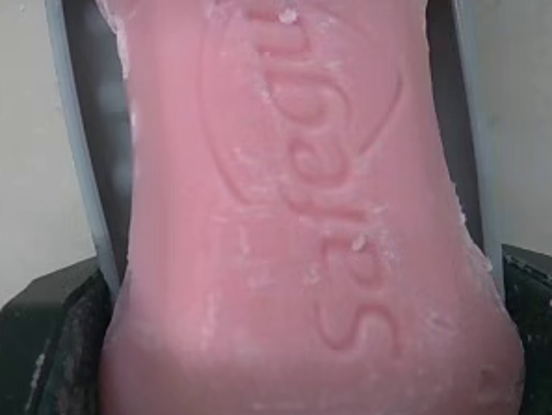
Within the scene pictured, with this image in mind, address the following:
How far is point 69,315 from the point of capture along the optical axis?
0.262 ft

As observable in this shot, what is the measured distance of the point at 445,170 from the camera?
0.082m

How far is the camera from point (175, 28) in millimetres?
78

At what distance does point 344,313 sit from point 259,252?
0.011 metres

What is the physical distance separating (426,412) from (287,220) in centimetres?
2.4

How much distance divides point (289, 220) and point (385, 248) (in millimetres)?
10

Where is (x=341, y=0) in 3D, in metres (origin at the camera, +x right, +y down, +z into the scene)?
(0.007, -0.022, 0.078)

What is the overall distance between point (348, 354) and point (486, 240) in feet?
0.094

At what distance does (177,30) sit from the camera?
78mm

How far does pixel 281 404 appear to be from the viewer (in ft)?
0.239

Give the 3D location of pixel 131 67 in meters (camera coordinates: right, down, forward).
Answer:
(-0.017, -0.016, 0.083)

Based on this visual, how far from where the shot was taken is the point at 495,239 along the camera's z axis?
0.308 feet

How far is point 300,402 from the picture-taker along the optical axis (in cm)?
7.3

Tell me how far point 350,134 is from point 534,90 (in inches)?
2.21

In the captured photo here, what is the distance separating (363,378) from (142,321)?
0.94 inches

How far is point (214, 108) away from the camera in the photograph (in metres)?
0.077

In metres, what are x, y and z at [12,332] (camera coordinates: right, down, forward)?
(-0.028, 0.013, 0.076)

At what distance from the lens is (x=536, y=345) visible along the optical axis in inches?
3.43
